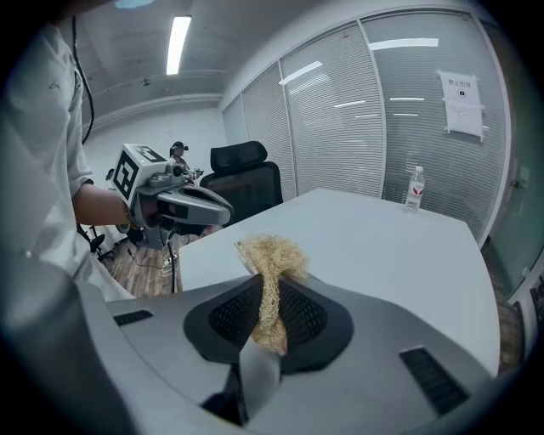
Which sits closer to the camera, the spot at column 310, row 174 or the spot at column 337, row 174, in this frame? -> spot at column 337, row 174
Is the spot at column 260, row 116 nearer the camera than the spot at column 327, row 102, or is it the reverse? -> spot at column 327, row 102
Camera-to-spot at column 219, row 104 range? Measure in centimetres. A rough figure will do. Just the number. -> 231
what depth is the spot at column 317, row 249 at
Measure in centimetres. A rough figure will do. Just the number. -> 37
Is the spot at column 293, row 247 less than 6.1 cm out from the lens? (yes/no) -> no
